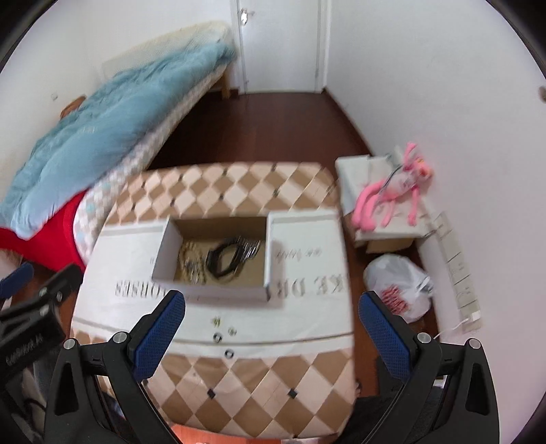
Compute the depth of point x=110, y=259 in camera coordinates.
374 mm

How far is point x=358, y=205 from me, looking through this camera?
733 mm

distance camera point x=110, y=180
508 mm

